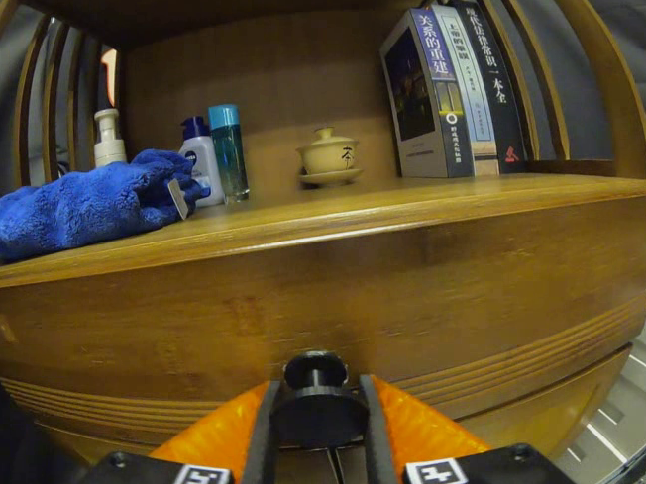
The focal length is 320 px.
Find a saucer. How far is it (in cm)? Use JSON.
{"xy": [331, 178], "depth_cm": 42.9}
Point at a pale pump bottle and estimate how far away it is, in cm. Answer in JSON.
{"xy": [198, 144], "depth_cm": 40.4}
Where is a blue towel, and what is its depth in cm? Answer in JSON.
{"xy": [110, 203], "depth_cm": 17.7}
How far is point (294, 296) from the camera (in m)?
0.14
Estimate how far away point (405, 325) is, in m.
0.15
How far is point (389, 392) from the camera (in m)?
0.13
